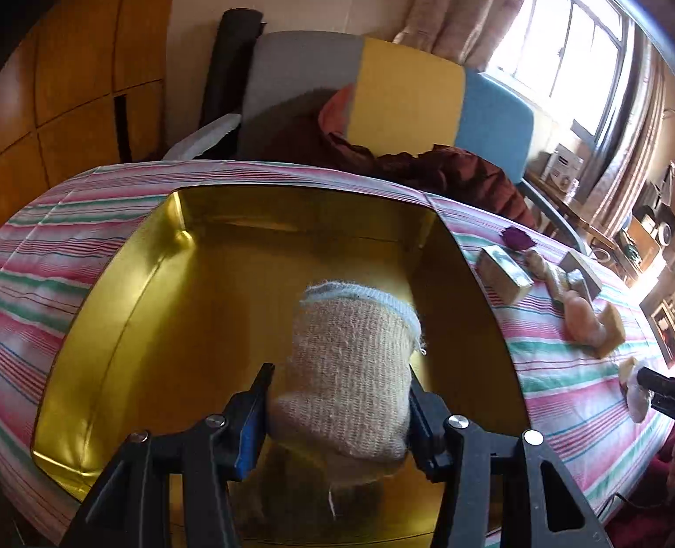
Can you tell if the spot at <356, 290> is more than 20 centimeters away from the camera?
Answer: No.
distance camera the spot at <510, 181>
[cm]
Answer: 57.2 centimeters.
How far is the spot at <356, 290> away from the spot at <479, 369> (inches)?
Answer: 4.6 inches.
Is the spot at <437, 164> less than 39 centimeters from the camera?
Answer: No.
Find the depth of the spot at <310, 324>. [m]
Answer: 0.095 meters.
